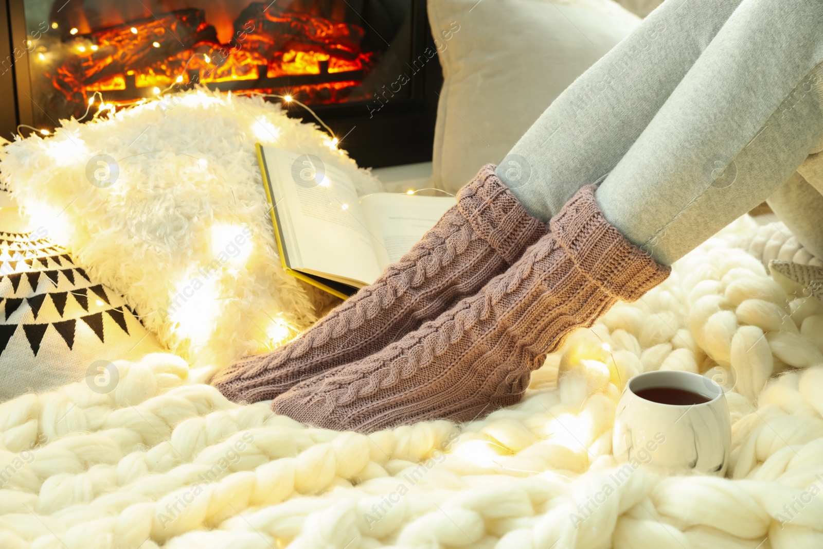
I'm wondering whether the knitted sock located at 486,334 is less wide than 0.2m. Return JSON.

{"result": true}

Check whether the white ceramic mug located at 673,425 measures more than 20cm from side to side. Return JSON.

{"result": false}

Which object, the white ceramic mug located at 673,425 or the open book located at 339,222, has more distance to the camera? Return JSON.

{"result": "open book"}

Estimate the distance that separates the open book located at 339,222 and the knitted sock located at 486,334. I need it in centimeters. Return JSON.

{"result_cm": 29.2}

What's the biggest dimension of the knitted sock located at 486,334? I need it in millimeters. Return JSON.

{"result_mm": 330}

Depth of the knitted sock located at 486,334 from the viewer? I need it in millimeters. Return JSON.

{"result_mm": 901}

